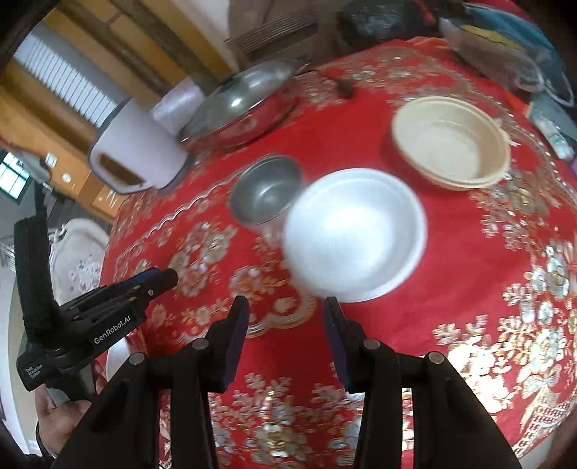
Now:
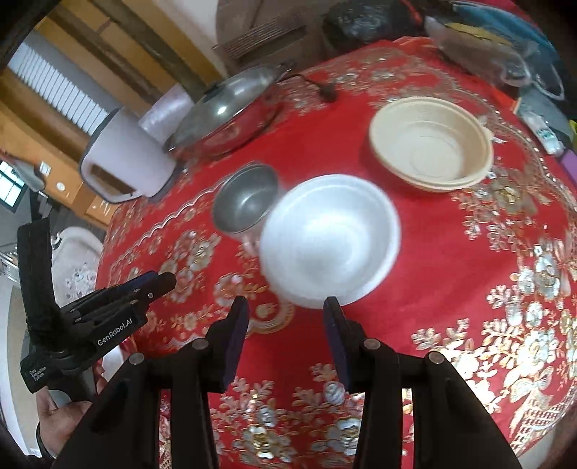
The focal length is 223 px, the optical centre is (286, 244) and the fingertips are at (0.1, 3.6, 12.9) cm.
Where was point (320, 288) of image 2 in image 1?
[344, 282]
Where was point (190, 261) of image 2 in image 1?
[203, 253]
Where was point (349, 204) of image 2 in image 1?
[375, 198]
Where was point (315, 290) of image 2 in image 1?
[338, 284]
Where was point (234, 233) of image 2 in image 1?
[254, 224]
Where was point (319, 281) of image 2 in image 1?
[343, 275]
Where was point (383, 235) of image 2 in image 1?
[409, 230]
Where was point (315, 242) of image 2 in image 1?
[339, 236]
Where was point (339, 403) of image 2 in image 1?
[359, 399]
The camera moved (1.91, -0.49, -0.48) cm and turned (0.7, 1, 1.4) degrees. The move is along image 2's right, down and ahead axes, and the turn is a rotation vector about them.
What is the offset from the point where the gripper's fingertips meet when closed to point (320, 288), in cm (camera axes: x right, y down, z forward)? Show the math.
In image 1: (344, 282)
Lens distortion: small
Without the rotation = (344, 282) rotated by (-0.7, -1, -1.4) degrees = (341, 283)
Shift in x = 341 - 320 = 21 px
Pixels from centre = 341 - 286 = 55 px
Depth = (focal length * move right - pixels from centre * move ahead) / shift = (223 * 1.91 - 55 * (-0.48)) / 21 = (425.93 - (-26.4)) / 21 = 452.33 / 21 = 21.5 cm
Right of the camera = (x - centre x) * depth / focal length = (320 - 286) * 21.5 / 223 = 3.3 cm
Down from the camera = (y - centre y) * depth / focal length = (288 - 244) * 21.5 / 223 = 4.2 cm
Offset = (right, down, depth) - fingertips = (3.3, 4.2, 21.5) - (0.1, 3.6, 12.9) = (3.2, 0.6, 8.6) cm
Between the fingers? no
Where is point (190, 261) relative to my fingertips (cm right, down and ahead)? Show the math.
In image 1: (203, 253)
Lens distortion: small
Without the rotation = (203, 253) rotated by (-0.7, -1, -1.4) degrees = (199, 258)
Shift in x = 199 - 190 = 9 px, too small to triangulate
Depth by eye ≈ 33.3 cm
Right of the camera ≈ -15.4 cm
Down from the camera ≈ 2.6 cm
Offset = (right, down, depth) - fingertips = (-15.4, 2.6, 33.3) - (0.1, 3.6, 12.9) = (-15.5, -1.0, 20.4) cm
Between the fingers? no
